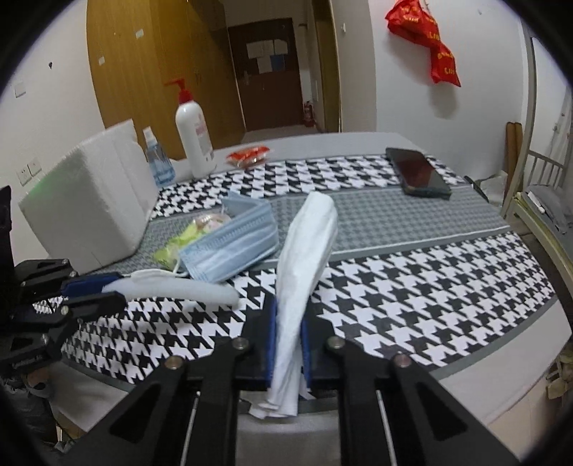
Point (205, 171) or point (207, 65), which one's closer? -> point (205, 171)
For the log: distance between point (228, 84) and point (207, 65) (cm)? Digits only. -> 91
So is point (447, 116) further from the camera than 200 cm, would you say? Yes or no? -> No
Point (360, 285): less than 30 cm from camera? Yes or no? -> Yes
